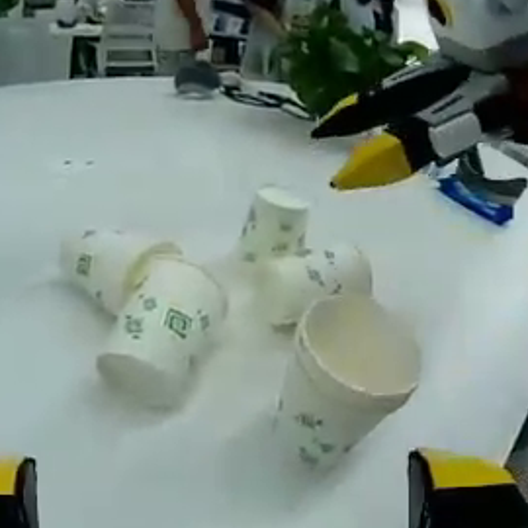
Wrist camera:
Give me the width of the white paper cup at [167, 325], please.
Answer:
Looks like 5.8 cm.
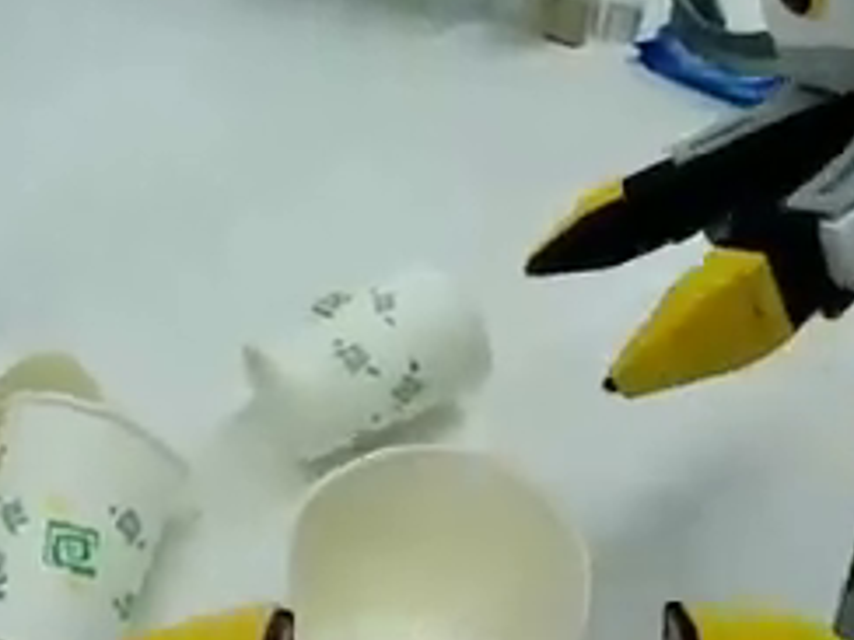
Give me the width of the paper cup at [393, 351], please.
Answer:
Looks like 6.0 cm.
